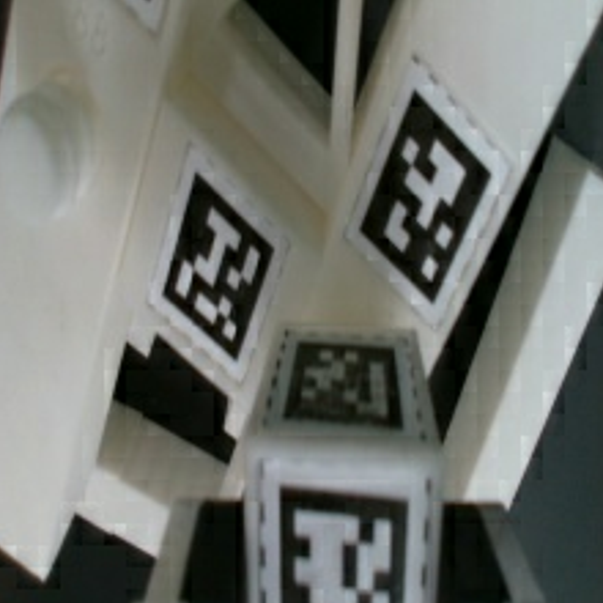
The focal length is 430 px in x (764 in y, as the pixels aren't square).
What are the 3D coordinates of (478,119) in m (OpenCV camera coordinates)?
(0.041, -0.024, 0.101)

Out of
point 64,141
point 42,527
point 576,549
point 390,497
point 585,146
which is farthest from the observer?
point 576,549

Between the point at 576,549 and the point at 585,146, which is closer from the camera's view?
the point at 585,146

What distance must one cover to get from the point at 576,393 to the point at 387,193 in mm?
161

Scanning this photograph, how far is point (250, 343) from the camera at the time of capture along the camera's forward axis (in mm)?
117

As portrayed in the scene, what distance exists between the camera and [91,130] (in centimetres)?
10.6

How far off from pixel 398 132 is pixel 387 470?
0.05 meters

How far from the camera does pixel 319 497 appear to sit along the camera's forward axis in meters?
0.07

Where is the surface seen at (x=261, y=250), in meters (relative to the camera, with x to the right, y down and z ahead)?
(-0.010, -0.007, 0.111)

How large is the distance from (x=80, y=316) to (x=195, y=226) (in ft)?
0.12

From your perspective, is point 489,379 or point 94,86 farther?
point 489,379

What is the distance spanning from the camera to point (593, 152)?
18.4 cm

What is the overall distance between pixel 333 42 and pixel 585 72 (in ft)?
0.34

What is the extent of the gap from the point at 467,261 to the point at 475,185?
1.1 cm

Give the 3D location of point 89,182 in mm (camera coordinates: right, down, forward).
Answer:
(-52, -17, 108)

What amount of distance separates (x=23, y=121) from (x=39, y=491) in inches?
2.79

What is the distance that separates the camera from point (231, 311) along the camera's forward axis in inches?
4.54

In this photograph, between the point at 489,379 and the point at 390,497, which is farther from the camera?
the point at 489,379

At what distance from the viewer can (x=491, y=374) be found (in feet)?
0.64

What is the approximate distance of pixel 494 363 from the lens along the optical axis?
19.3cm

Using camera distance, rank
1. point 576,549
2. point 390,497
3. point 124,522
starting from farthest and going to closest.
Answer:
point 576,549 → point 124,522 → point 390,497

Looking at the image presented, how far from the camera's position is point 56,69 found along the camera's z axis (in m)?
0.10

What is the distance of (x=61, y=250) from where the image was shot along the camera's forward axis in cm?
11.4
